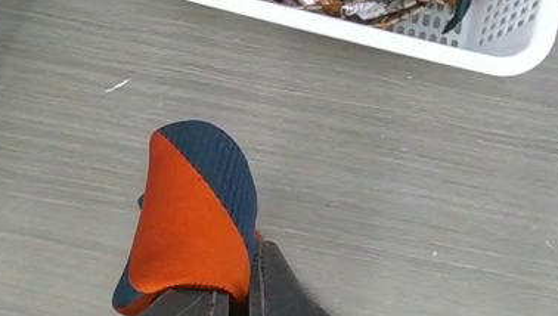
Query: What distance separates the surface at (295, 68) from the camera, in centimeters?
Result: The surface at (295, 68) appears at a camera distance of 56.7cm.
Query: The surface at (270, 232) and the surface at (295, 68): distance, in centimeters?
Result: The Euclidean distance from the surface at (270, 232) to the surface at (295, 68) measures 14.6cm.
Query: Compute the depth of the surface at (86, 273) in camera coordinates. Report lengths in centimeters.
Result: The depth of the surface at (86, 273) is 53.9cm.
